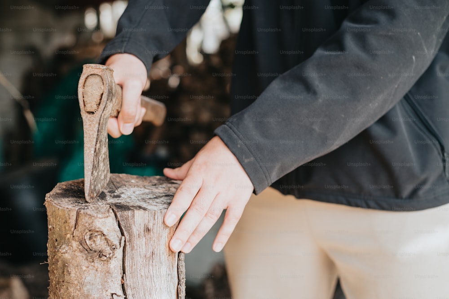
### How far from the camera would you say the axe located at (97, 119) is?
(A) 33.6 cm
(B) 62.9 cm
B

